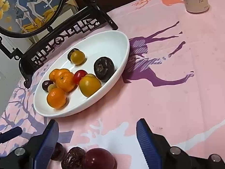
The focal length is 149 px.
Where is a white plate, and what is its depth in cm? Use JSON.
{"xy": [115, 39], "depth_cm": 33.3}
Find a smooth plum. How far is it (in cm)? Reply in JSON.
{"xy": [98, 162], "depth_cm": 15.3}
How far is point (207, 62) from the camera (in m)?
0.178
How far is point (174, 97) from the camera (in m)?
0.182
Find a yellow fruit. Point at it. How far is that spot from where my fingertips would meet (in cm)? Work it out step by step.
Where the fingertips would meet: pixel (99, 124), depth ≈ 12.9 cm
Yellow fruit: pixel (90, 85), depth ≈ 24.1 cm
Forward = object depth - fingertip depth = 24.1 - 12.9 = 11.2 cm
Right of the fingertips ≈ -1.4 cm
Down from the fingertips ≈ -3.4 cm
Distance = √(forward² + right² + down²) = √(11.2² + (-1.4)² + (-3.4)²) = 11.8 cm
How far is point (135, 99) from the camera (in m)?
0.219
